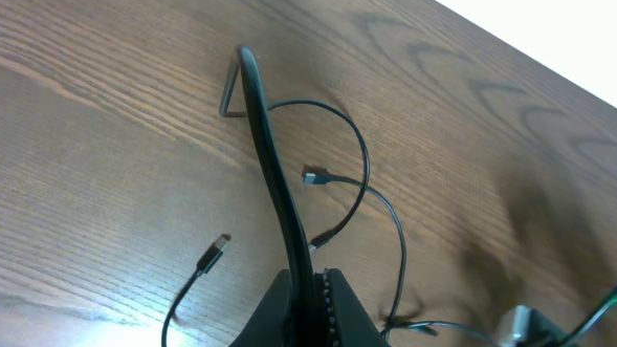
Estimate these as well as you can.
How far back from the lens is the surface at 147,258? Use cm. 34.6 cm
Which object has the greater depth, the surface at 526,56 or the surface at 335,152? The surface at 526,56
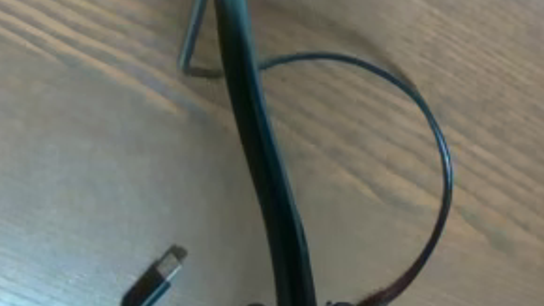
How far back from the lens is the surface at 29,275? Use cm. 34.5 cm
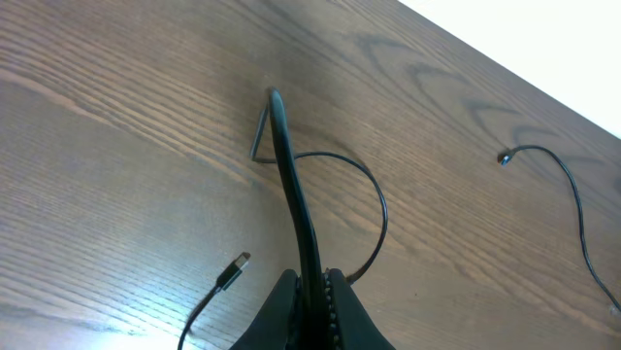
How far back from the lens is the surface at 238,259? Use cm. 35.6 cm
